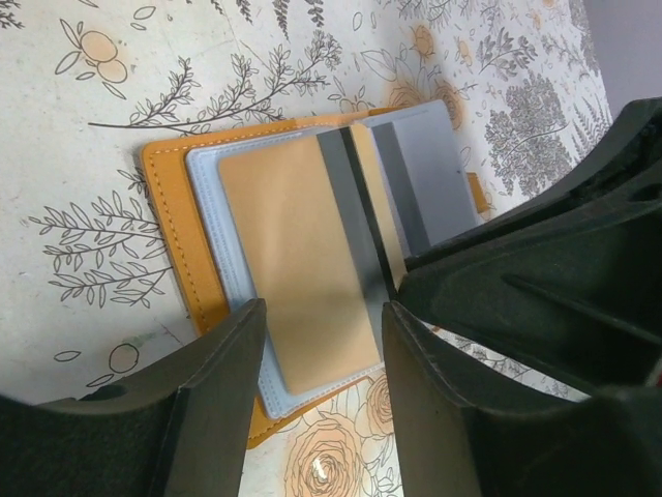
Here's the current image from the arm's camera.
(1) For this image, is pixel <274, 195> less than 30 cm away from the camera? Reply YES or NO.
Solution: YES
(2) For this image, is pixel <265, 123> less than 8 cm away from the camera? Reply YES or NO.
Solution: NO
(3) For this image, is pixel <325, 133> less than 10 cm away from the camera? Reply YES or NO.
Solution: NO
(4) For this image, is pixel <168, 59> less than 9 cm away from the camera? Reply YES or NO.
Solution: NO
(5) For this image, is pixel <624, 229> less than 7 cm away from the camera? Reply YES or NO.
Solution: NO
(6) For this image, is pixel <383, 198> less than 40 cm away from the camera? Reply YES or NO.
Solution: YES
